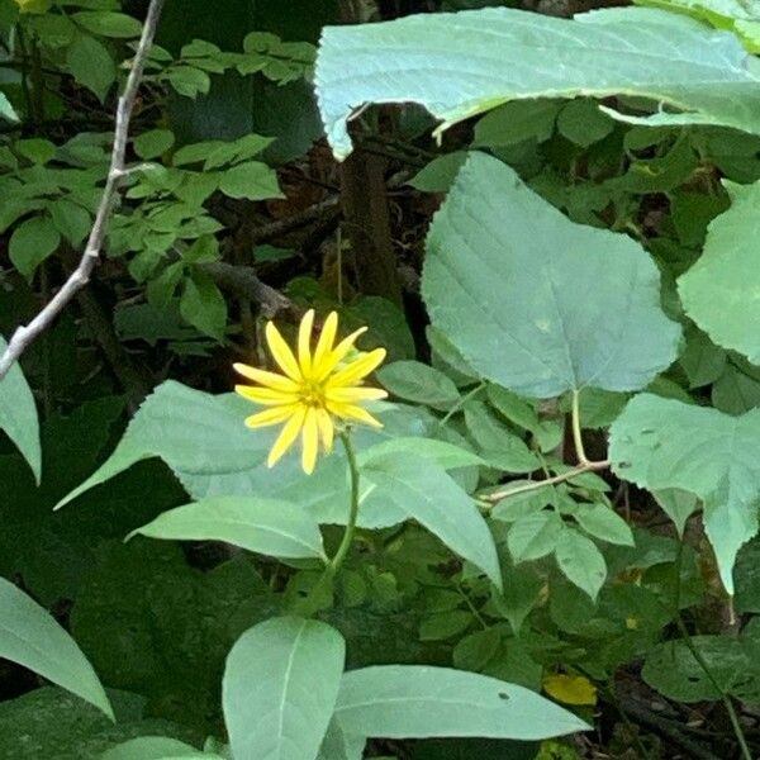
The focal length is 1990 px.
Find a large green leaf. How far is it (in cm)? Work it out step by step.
Pixel: (232, 449)
Opposite edges: (120, 441), (422, 433)
Apparent size = √((422 - 120)² + (441 - 433)²) = 302 px
Physical size ≈ 13.1 cm
Depth = focal length × physical size / apparent size = 1990 × 13.1 / 302 = 86.3 cm
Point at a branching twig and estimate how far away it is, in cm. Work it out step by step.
Pixel: (547, 480)
Opposite edges: (483, 499), (609, 462)
Apparent size = √((609 - 483)² + (499 - 462)²) = 131 px
Physical size ≈ 6.1 cm
Depth = focal length × physical size / apparent size = 1990 × 6.1 / 131 = 92.7 cm
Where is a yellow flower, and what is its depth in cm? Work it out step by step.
Pixel: (310, 388)
Opposite edges: (267, 464), (362, 327)
Apparent size = √((362 - 267)² + (464 - 327)²) = 167 px
Physical size ≈ 6.6 cm
Depth = focal length × physical size / apparent size = 1990 × 6.6 / 167 = 78.6 cm
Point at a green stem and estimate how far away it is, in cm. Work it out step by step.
Pixel: (354, 507)
Opposite edges: (336, 574), (350, 435)
Apparent size = √((350 - 336)² + (574 - 435)²) = 140 px
Physical size ≈ 5.5 cm
Depth = focal length × physical size / apparent size = 1990 × 5.5 / 140 = 78.2 cm
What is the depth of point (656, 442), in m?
0.83
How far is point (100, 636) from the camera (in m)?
1.15
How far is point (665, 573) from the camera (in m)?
1.21
